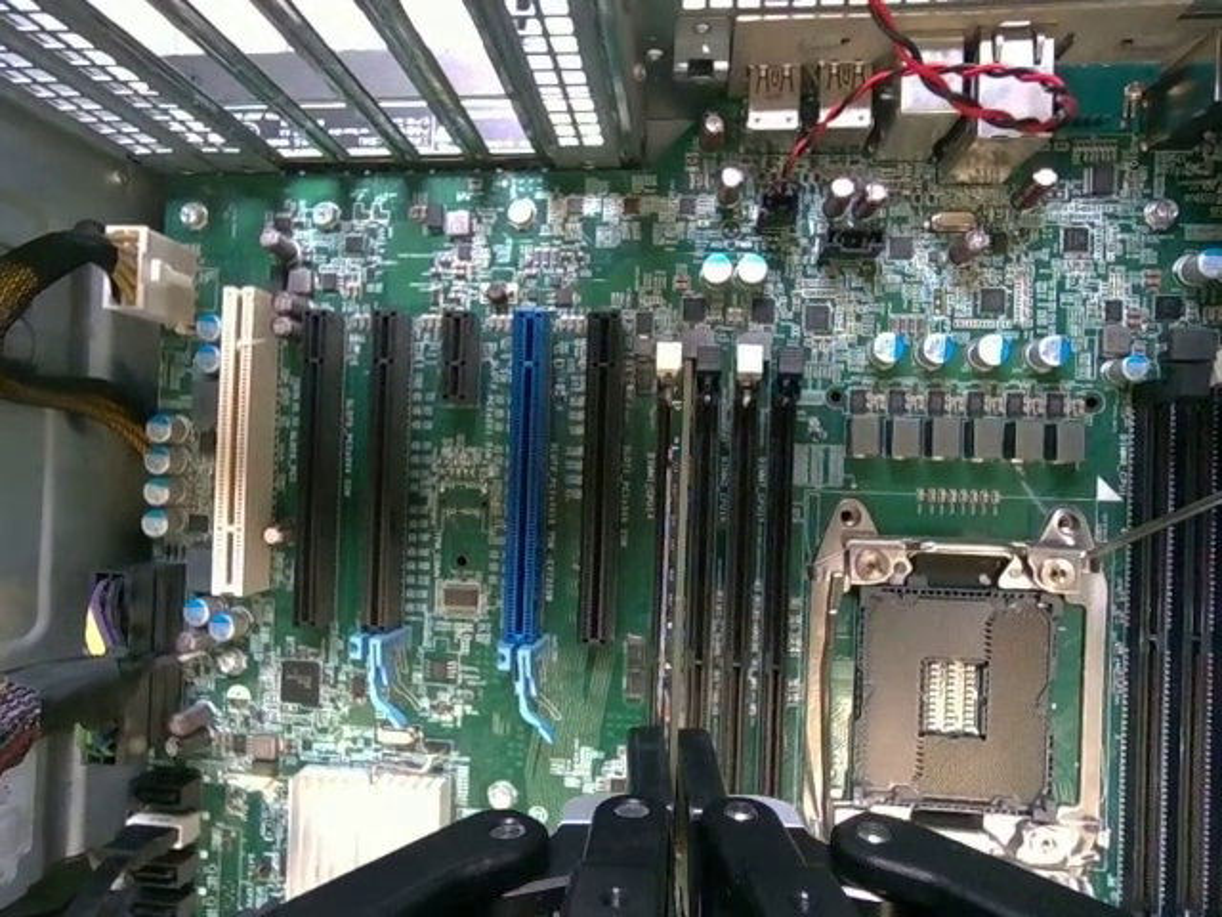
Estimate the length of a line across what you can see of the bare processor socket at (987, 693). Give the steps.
Real size ~ 7.7 cm
Endpoints: (808, 688), (1104, 697)
Size in the image = sqrt((1104 - 808)**2 + (697 - 688)**2) = 296 px
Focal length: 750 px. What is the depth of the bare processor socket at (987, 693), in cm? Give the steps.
Distance = focal length * real size / size in the image = 750 * 7.7 / 296 = 19.5 cm
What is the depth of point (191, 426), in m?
0.221
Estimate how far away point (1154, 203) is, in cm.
19.6
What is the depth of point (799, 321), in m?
0.206
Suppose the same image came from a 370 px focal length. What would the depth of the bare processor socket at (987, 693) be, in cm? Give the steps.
Distance = focal length * real size / size in the image = 370 * 7.7 / 296 = 9.6 cm
